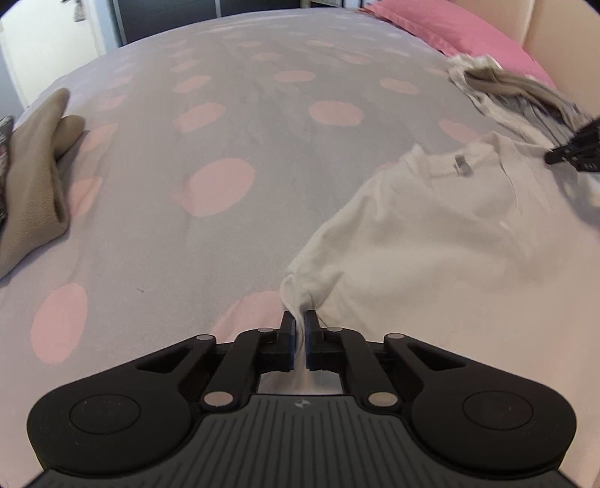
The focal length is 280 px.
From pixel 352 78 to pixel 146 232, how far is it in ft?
1.322

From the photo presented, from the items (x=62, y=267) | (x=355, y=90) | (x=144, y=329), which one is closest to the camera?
(x=144, y=329)

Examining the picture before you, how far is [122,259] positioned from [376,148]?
27.0cm

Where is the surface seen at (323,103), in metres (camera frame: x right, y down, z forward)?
(0.029, -0.200, 0.342)

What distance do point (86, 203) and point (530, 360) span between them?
1.440ft

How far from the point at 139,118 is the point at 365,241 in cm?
37.3

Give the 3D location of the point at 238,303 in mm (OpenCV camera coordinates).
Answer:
(-42, 35, 179)

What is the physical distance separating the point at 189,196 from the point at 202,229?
0.044 m

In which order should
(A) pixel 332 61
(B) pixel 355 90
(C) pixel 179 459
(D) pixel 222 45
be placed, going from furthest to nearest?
(D) pixel 222 45, (A) pixel 332 61, (B) pixel 355 90, (C) pixel 179 459

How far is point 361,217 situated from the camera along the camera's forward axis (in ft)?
0.630

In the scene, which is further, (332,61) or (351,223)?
(332,61)

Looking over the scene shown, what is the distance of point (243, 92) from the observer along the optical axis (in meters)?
0.364

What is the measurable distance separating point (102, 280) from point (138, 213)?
72 mm

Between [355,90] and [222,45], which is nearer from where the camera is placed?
[355,90]

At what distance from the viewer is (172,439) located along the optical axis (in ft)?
0.147

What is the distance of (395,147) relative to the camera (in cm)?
28.7

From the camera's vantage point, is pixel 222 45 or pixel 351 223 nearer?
pixel 351 223

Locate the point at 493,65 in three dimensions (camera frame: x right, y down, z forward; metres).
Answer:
(0.411, -0.399, 0.395)

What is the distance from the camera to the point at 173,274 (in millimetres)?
189

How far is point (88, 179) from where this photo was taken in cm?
25.6

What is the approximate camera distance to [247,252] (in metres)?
0.202

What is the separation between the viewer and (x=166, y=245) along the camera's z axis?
0.670 feet

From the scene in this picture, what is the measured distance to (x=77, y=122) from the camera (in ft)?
0.944
